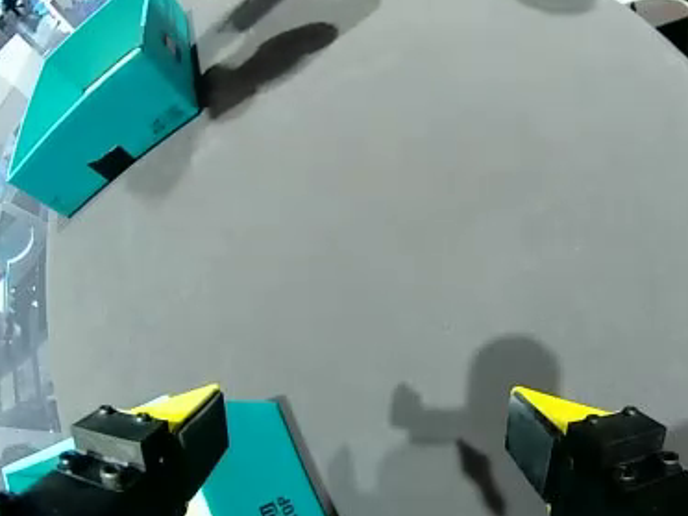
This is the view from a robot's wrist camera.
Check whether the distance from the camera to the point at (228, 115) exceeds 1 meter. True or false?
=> false
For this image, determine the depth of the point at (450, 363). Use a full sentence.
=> The point at (450, 363) is at a depth of 0.297 meters.
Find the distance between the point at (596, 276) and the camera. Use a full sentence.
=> The distance between the lens and the point at (596, 276) is 0.279 meters.
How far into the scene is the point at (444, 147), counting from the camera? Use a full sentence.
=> The point at (444, 147) appears at a camera distance of 0.364 meters.
